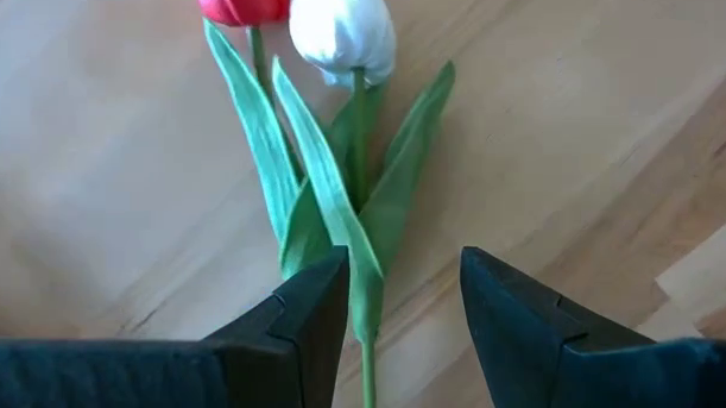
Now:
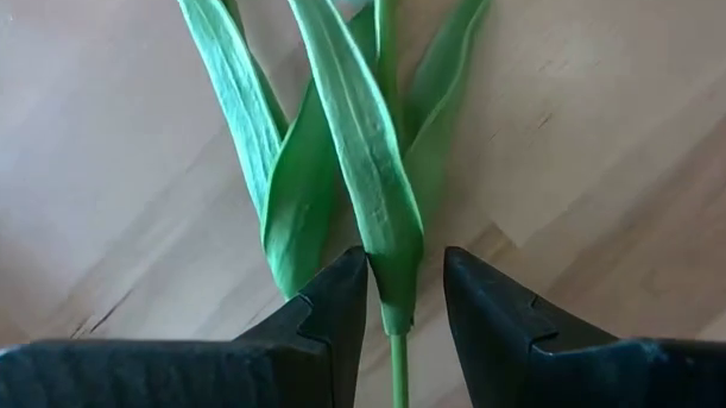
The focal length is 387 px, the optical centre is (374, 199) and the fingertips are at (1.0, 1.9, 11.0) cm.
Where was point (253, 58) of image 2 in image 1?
[281, 125]
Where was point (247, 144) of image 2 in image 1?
[272, 187]
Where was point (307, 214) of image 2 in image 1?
[318, 243]
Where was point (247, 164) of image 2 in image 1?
[271, 203]
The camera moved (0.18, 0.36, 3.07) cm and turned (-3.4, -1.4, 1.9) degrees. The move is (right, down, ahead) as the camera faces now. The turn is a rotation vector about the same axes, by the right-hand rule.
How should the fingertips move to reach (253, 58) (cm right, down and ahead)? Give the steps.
In image 1: (281, 125)
Lens distortion: small
Corrected for the turn = (281, 125) rotated by (3.4, 1.4, -1.9) degrees = (287, 104)
Disparity in y = 104 − 58 = 46 px
Pixels from centre = 104 − 199 = -95 px
Depth = (focal length × move down − pixels from centre × move ahead) ÷ disparity = (387 × 0.36 − (-95) × 3.07) ÷ 46 = (139.32 − (-291.65)) ÷ 46 = 430.97 ÷ 46 = 9.4 cm
Right of the camera = (x − centre x) × depth ÷ focal length = (253 − 374) × 9.4 ÷ 387 = -2.9 cm
Down from the camera = (y − centre y) × depth ÷ focal length = (58 − 199) × 9.4 ÷ 387 = -3.4 cm
Offset = (right, down, depth) − fingertips = (-2.9, -3.4, 9.4) − (1.0, 1.9, 11.0) = (-3.9, -5.3, -1.6) cm
If I closed now, would that point be between the fingertips? no
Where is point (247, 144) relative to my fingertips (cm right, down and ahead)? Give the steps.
In image 1: (272, 187)
Lens distortion: small
Corrected for the turn = (272, 187) rotated by (3.4, 1.4, -1.9) degrees = (281, 167)
Disparity in x = 281 − 247 = 34 px
Pixels from centre = 281 − 374 = -93 px
Depth = (focal length × move right − pixels from centre × move ahead) ÷ disparity = (387 × 0.18 − (-93) × 3.07) ÷ 34 = (69.66 − (-285.51)) ÷ 34 = 355.17 ÷ 34 = 10.4 cm
Right of the camera = (x − centre x) × depth ÷ focal length = (247 − 374) × 10.4 ÷ 387 = -3.4 cm
Down from the camera = (y − centre y) × depth ÷ focal length = (144 − 199) × 10.4 ÷ 387 = -1.5 cm
Offset = (right, down, depth) − fingertips = (-3.4, -1.5, 10.4) − (1.0, 1.9, 11.0) = (-4.4, -3.4, -0.6) cm
If I closed now, would that point be between the fingertips? no
